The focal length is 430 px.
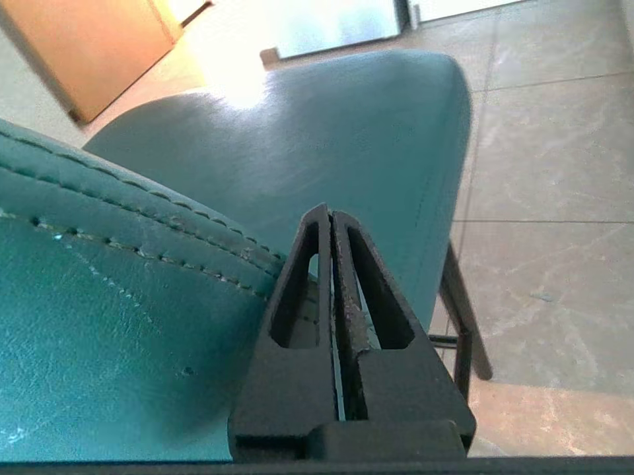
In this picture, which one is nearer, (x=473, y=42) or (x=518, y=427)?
(x=518, y=427)

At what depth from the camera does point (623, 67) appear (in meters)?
1.296

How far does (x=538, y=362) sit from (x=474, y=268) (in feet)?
0.797

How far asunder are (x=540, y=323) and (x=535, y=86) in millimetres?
877

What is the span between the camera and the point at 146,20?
8.803 feet

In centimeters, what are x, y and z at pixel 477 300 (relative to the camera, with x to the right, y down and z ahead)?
(32.8, 13.0, 89.2)

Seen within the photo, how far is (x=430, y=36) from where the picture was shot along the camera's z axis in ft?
6.034

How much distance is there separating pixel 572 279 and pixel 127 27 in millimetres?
2774

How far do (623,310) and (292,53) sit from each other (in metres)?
1.849

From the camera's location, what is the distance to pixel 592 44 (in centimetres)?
143.6

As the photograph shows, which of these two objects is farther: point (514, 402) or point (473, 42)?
point (473, 42)

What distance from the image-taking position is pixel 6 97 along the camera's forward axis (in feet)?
3.408

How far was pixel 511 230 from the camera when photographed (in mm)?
1002

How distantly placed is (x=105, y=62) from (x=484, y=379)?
2661mm

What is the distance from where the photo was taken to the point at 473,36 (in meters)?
1.718

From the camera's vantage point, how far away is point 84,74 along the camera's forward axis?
7.793 feet

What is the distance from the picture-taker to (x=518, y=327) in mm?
827

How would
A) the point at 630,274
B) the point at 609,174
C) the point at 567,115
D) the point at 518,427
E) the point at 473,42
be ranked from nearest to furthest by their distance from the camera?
the point at 518,427 < the point at 630,274 < the point at 609,174 < the point at 567,115 < the point at 473,42

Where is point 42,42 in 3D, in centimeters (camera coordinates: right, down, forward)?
(-146.5, -104.3, 216.4)

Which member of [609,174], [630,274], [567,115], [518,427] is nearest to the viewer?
[518,427]

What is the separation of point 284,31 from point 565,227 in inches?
65.00

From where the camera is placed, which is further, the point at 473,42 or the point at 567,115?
the point at 473,42

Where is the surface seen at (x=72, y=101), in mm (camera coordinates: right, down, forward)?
(-1382, -769, 2310)
